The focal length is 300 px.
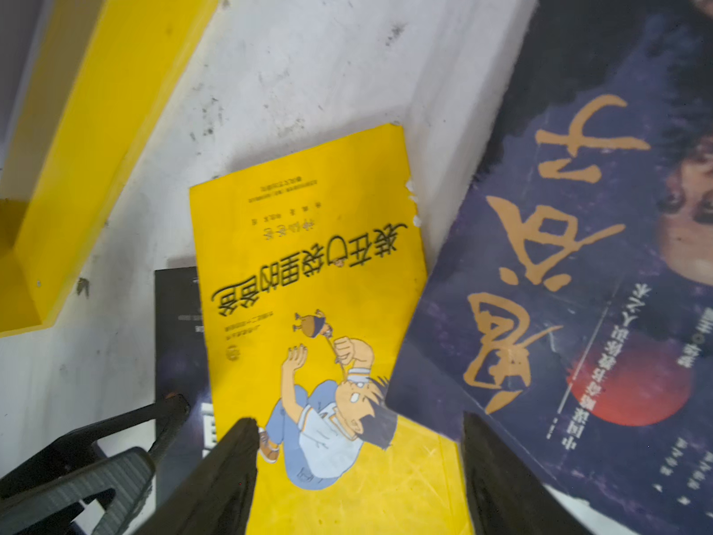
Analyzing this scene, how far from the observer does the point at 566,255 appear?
119 millimetres

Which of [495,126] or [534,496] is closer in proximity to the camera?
[534,496]

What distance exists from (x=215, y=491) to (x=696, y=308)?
0.161 metres

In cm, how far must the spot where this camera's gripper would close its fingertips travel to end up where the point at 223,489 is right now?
3.8

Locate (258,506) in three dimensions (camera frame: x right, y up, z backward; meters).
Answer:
(-0.060, -0.136, -0.186)

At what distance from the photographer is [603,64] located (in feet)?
0.363

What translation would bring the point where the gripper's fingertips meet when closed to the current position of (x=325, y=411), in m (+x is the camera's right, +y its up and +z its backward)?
(-0.017, -0.030, -0.082)

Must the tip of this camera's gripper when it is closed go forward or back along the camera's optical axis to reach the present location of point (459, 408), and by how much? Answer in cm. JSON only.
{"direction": "forward", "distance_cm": 3.8}

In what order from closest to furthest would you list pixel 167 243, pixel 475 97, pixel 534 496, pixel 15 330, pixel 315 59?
pixel 534 496 < pixel 475 97 < pixel 315 59 < pixel 167 243 < pixel 15 330

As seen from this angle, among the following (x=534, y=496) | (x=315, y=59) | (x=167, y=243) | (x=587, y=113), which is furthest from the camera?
(x=167, y=243)

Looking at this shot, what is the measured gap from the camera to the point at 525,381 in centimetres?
12.8

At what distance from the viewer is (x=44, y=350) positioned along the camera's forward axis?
40.2cm

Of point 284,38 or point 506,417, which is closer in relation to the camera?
point 506,417

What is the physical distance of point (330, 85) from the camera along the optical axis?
0.610ft

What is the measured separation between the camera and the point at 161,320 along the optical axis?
0.252 meters

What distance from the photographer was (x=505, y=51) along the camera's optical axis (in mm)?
143

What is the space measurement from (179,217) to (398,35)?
0.714 ft

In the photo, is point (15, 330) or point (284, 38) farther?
point (15, 330)

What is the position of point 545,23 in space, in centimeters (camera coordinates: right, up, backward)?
(7.6, 9.1, -11.7)

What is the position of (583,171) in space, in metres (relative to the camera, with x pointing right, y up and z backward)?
(0.088, 0.035, -0.115)

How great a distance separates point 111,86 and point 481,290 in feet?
1.172

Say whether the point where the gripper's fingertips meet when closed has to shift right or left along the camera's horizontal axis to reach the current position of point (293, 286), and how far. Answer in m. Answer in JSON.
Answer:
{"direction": "left", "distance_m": 0.036}

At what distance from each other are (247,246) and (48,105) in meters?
0.350

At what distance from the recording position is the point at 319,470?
17.9 centimetres

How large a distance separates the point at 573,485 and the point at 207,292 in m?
0.210

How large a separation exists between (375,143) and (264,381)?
5.80 inches

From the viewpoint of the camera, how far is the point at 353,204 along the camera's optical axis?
0.167 meters
